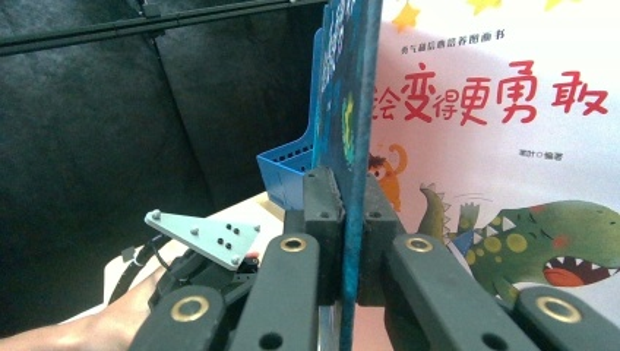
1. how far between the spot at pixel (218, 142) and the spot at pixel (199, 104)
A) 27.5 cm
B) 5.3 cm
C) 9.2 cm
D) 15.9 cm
D
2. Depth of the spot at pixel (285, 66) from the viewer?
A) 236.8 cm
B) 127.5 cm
B
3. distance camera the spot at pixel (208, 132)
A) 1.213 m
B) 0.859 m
A
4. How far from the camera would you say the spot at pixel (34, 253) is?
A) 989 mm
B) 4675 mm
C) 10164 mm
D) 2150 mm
A
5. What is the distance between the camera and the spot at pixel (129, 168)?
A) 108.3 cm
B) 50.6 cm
A
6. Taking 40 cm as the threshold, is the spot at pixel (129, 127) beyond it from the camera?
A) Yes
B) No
A
